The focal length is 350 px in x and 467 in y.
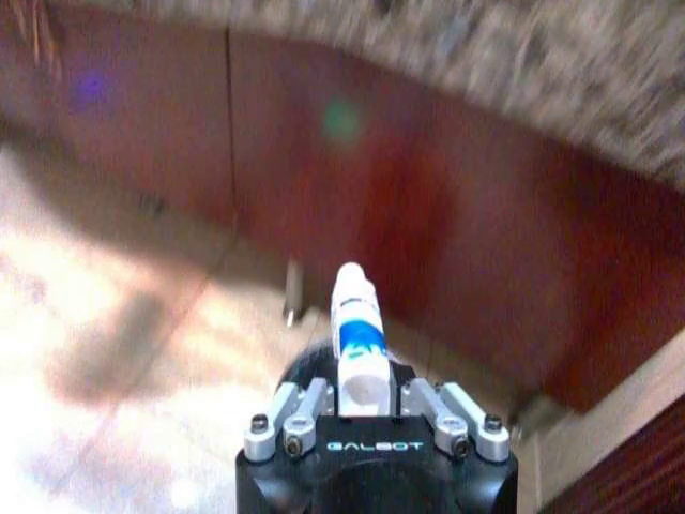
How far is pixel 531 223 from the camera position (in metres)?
0.540

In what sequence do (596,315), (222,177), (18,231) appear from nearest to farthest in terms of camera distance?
(596,315)
(222,177)
(18,231)

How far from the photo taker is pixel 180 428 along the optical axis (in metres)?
0.723

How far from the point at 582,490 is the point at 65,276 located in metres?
1.199

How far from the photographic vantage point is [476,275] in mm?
619

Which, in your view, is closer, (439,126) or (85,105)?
(439,126)

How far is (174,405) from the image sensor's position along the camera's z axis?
748 millimetres

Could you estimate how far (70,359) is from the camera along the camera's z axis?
757 millimetres

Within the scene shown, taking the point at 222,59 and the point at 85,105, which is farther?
the point at 85,105

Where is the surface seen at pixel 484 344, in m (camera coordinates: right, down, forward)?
(0.272, 0.118, 0.686)

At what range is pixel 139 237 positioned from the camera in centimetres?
97.5

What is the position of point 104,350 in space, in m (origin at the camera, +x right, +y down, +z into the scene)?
(-0.549, 0.147, 0.781)

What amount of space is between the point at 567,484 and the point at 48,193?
143.3cm

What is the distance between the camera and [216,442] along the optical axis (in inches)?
28.49

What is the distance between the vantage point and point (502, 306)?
0.633m

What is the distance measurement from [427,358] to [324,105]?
0.570m

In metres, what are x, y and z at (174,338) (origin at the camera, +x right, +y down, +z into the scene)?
(-0.410, 0.134, 0.829)

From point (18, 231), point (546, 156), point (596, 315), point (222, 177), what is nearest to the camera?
point (546, 156)

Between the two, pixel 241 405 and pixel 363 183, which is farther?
pixel 241 405

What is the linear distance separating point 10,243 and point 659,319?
4.597 ft

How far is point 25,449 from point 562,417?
109.5 cm

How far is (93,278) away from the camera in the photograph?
0.876m

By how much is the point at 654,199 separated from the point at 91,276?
1.143m
